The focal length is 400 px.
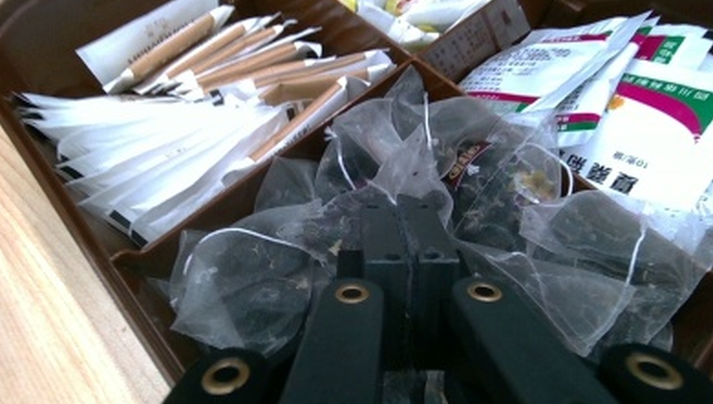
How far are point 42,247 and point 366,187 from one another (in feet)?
0.516

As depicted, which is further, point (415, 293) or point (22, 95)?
point (22, 95)

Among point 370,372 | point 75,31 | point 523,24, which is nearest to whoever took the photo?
point 370,372

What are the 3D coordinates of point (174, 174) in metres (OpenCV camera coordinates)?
(-0.059, -0.009, 0.130)

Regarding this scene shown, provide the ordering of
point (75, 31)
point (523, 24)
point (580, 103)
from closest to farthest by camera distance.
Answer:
point (580, 103)
point (75, 31)
point (523, 24)

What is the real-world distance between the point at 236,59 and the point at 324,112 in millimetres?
62

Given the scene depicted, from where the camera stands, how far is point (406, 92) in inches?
5.90

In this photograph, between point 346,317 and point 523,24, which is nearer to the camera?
point 346,317

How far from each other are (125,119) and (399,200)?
0.339ft

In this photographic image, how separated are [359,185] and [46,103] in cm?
12.7

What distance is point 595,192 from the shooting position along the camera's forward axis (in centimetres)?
12.4

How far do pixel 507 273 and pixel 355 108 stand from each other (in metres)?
0.073

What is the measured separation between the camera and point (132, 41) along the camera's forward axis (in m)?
0.172

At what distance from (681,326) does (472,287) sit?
82 mm

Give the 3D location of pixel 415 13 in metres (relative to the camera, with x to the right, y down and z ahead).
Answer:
(0.026, -0.083, 0.175)

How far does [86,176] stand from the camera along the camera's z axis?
0.420ft

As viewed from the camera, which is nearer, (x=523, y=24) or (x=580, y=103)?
(x=580, y=103)

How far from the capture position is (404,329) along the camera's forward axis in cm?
8.1

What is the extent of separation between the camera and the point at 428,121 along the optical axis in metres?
0.135

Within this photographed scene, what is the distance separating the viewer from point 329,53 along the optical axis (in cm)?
18.1

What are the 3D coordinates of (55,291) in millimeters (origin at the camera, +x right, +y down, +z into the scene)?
(-126, 37, 167)

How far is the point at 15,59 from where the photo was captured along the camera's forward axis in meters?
0.153

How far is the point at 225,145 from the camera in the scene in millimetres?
133
